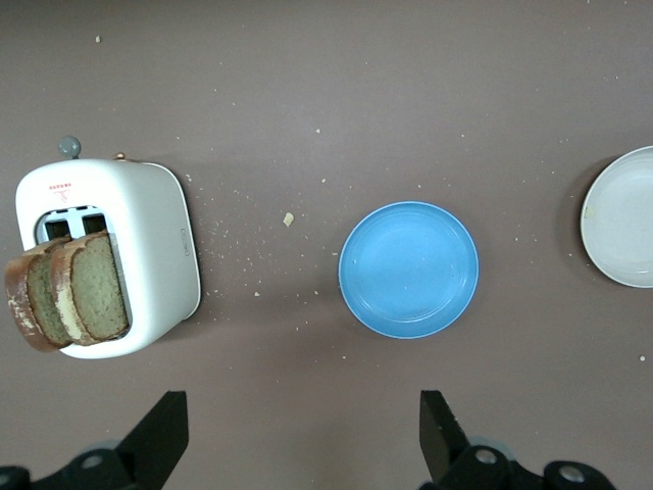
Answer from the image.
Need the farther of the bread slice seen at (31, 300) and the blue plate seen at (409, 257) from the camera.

The blue plate

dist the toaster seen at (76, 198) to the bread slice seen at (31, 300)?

0.115 m

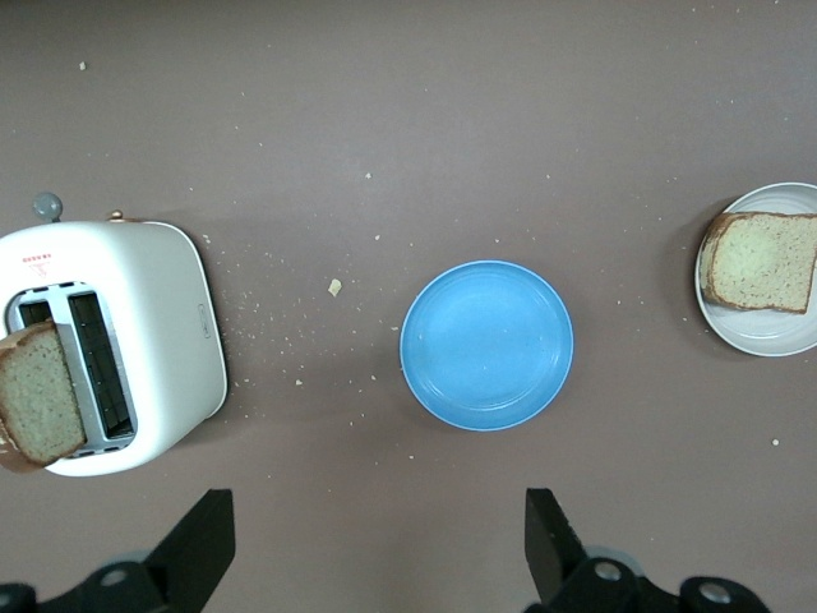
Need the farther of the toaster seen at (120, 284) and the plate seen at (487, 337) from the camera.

The plate

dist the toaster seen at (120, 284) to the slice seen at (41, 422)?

0.122 m

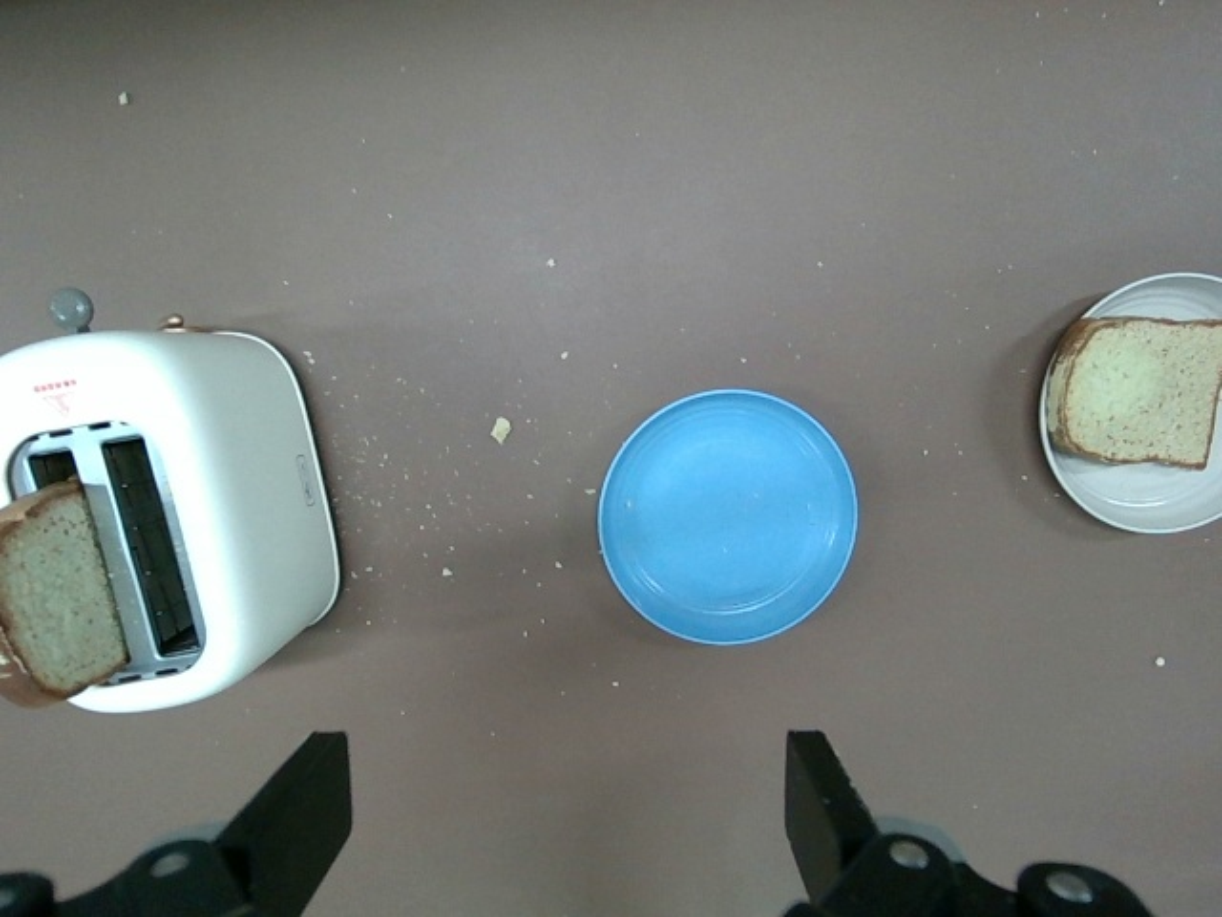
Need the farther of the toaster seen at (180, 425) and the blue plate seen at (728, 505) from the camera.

The blue plate

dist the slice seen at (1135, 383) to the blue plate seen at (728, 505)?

0.314 m

